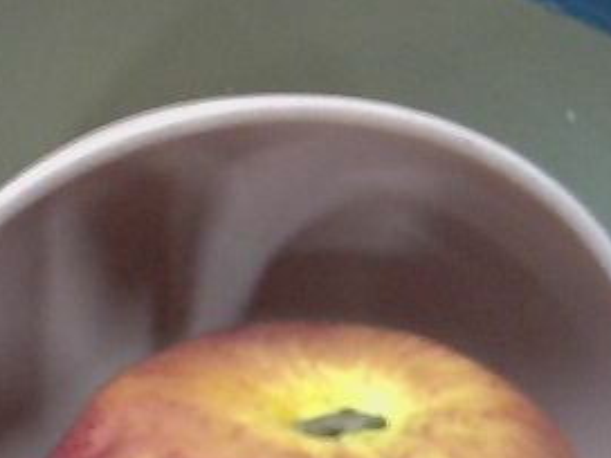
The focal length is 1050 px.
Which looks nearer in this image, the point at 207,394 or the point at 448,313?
the point at 207,394

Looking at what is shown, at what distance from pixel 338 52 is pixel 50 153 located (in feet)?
0.17

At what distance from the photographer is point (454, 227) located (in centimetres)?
19.4

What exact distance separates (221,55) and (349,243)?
0.04 metres

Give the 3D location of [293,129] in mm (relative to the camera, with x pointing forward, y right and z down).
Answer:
(178, -2, -17)

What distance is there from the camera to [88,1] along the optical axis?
170mm

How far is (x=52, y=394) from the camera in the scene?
0.18m

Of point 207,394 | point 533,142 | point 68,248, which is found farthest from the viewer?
point 533,142

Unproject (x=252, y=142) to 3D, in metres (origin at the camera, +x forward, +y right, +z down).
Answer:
(0.177, -0.009, -0.014)

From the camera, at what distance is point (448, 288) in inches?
7.81

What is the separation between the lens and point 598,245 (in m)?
0.21

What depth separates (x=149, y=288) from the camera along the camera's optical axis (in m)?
0.18

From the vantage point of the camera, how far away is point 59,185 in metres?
0.17

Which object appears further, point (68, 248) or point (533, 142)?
point (533, 142)

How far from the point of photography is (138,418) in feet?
0.42

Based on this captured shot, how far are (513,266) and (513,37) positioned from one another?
42 mm

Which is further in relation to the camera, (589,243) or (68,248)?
(589,243)

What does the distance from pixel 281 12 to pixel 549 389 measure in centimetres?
9.3

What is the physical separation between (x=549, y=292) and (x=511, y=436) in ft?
0.25

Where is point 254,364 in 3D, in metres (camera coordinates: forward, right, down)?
(0.140, -0.007, 0.018)

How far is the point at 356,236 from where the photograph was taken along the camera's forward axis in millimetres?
189

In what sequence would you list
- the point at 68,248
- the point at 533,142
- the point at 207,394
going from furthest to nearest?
the point at 533,142, the point at 68,248, the point at 207,394

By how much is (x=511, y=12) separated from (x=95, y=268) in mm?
84
